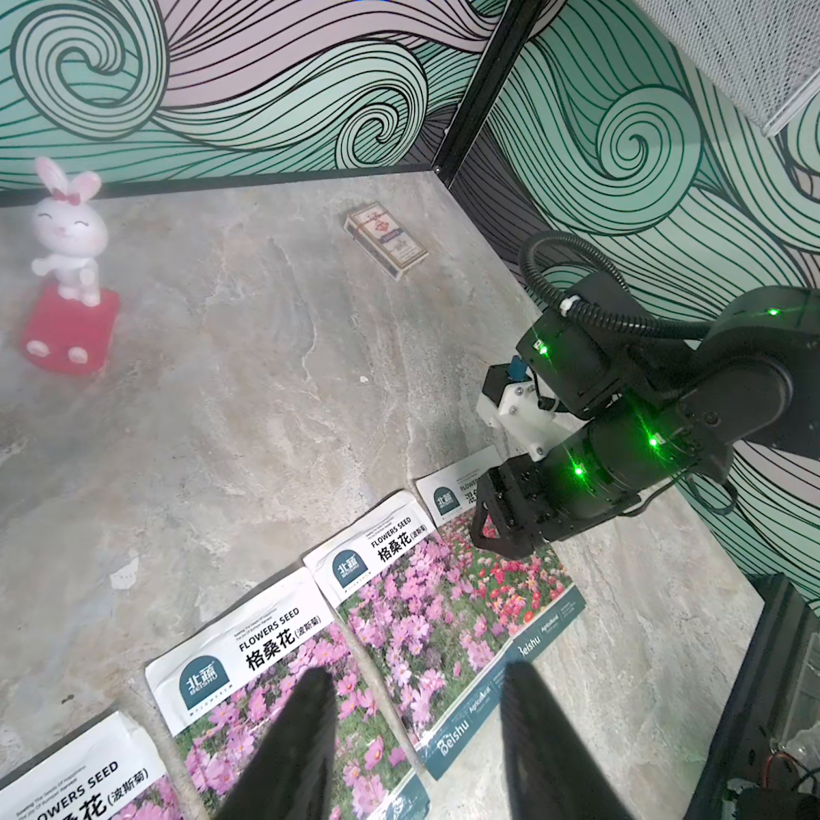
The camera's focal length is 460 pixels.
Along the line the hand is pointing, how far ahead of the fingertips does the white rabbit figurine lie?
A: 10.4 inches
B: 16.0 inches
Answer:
A
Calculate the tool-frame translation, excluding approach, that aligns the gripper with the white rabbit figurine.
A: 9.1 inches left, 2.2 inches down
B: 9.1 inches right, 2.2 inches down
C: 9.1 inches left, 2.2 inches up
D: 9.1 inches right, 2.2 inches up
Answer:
C
